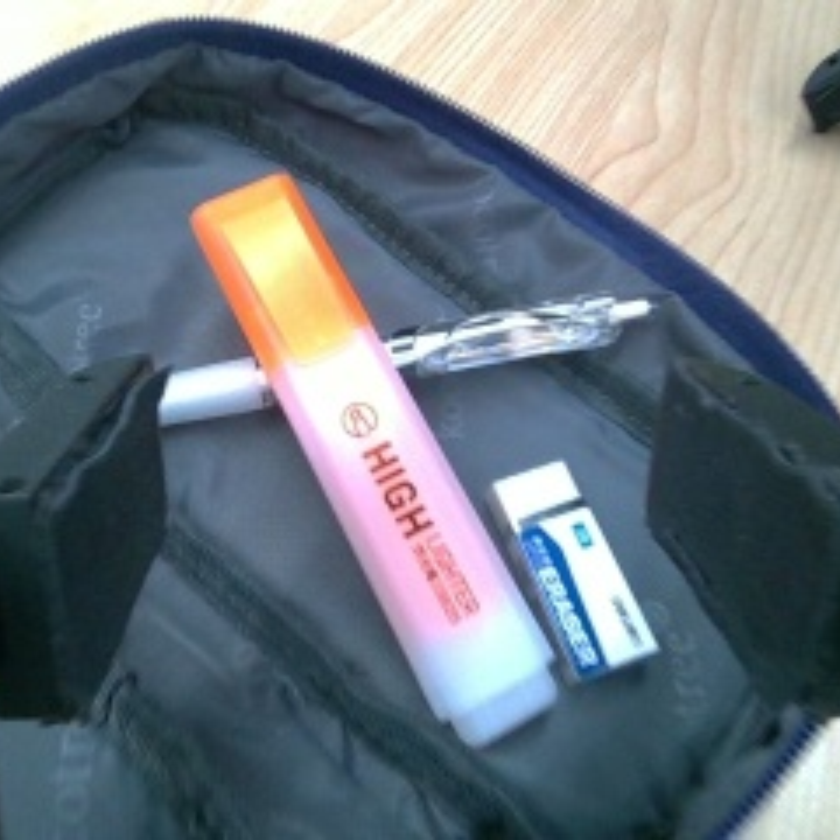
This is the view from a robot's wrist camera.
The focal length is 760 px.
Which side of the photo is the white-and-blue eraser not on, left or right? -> left
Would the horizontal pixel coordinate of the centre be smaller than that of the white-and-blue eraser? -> yes
